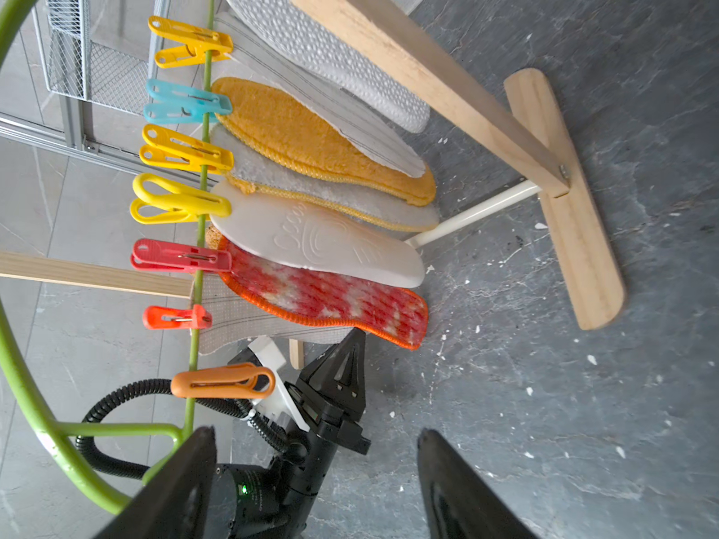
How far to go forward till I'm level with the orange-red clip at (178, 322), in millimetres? 70 mm.
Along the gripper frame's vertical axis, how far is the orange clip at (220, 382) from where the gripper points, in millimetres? Down 37 mm.
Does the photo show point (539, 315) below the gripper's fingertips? No.
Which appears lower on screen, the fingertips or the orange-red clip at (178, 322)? The fingertips.
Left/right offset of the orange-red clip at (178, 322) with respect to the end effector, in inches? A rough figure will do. Left 3 in.
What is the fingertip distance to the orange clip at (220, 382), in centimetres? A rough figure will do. 9 cm.
